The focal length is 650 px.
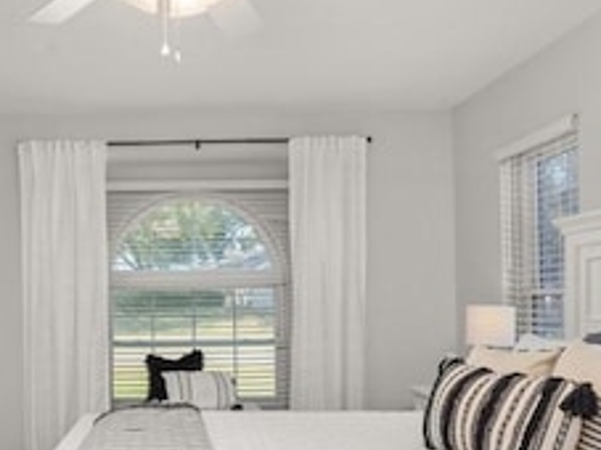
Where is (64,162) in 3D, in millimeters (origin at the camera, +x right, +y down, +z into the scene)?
(-1504, -382, 3951)

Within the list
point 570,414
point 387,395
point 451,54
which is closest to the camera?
point 570,414

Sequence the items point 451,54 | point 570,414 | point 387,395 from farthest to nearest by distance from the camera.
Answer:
point 387,395
point 451,54
point 570,414

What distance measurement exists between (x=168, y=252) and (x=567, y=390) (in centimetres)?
293

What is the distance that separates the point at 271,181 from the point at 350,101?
2.23 feet

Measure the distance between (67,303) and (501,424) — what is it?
2829 mm

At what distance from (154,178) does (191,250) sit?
532mm

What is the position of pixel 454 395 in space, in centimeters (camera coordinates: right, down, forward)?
(46, 55, 214)

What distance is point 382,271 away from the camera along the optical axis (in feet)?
14.4

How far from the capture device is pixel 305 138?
4.26 metres

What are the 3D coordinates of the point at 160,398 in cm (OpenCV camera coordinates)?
(-87, 105, 375)

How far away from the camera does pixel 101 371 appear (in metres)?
3.87

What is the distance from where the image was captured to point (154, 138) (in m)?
4.15

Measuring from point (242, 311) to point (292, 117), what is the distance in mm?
1295

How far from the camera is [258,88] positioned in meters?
3.88

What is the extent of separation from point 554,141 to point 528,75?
0.40 m

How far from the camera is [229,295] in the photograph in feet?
14.2

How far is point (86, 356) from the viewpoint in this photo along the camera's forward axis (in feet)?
12.6

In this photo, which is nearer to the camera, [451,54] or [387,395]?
[451,54]

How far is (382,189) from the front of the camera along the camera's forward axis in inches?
175

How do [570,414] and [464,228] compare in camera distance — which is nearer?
[570,414]

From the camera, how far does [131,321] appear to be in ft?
13.7
